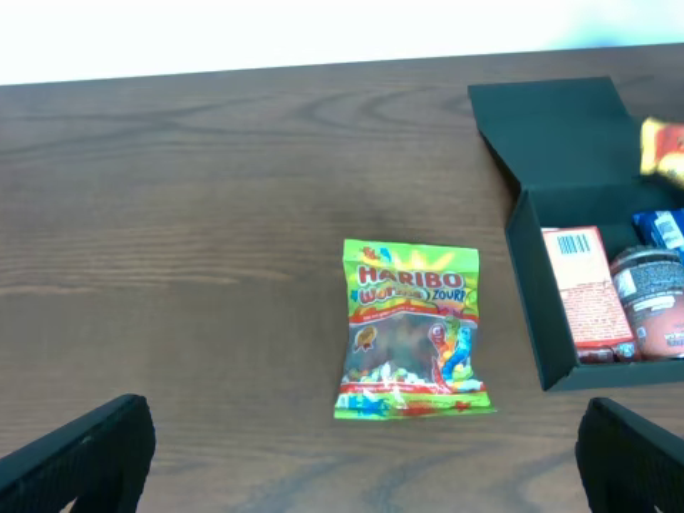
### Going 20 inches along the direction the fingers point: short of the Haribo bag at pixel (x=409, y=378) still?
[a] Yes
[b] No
b

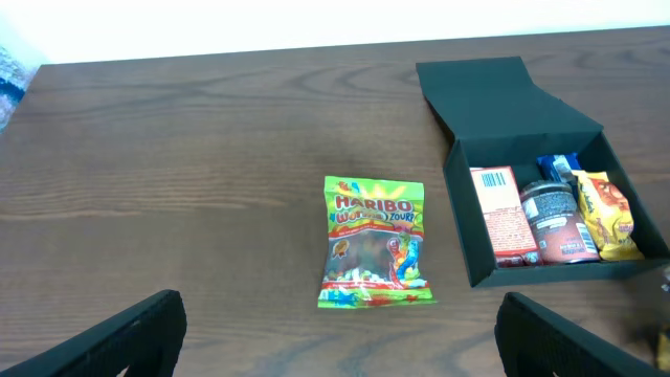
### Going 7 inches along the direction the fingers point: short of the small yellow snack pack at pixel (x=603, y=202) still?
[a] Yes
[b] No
a

